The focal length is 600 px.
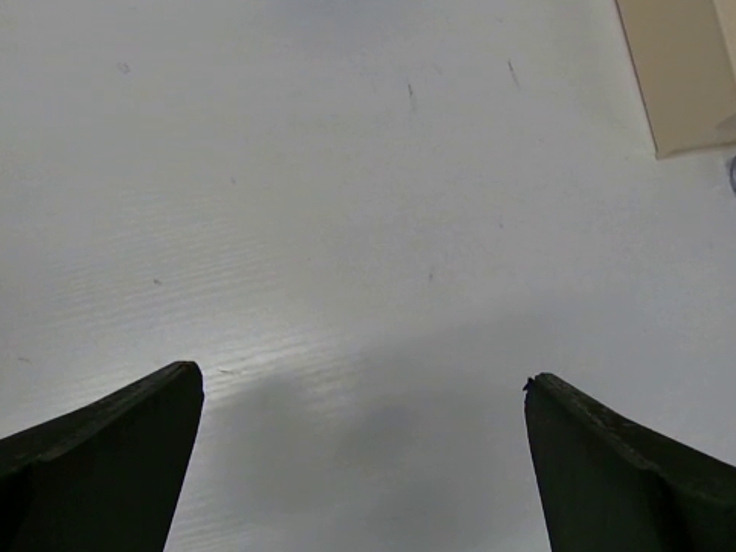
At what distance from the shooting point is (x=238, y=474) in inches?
11.35

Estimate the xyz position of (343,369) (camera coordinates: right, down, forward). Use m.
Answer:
(-0.012, 0.048, 0.306)

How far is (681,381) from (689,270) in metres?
0.066

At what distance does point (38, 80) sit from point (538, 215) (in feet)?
0.899

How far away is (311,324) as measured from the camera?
30.9cm

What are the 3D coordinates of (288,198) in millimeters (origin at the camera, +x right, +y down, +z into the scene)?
(-42, -40, 320)

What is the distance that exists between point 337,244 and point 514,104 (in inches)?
5.31

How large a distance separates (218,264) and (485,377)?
0.151m

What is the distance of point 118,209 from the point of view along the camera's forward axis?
307mm

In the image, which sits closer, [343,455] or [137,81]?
[343,455]

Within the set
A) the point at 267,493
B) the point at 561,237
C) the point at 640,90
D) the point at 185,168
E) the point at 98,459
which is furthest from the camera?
the point at 640,90

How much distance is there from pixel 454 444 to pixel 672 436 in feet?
0.419

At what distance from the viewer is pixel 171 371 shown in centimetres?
13.8

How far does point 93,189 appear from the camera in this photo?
0.307 metres

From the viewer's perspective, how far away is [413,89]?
0.344m

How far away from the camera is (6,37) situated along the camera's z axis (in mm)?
316

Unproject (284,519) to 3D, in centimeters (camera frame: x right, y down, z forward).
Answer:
(-4.1, 11.9, 28.7)

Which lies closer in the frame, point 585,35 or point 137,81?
point 137,81

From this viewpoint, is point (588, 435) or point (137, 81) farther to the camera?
point (137, 81)

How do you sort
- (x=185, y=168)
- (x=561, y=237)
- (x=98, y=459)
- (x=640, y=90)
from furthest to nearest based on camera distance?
(x=640, y=90) → (x=561, y=237) → (x=185, y=168) → (x=98, y=459)

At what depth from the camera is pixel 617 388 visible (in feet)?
1.070

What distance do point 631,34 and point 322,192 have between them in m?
0.213

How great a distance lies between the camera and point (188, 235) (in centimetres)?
30.9
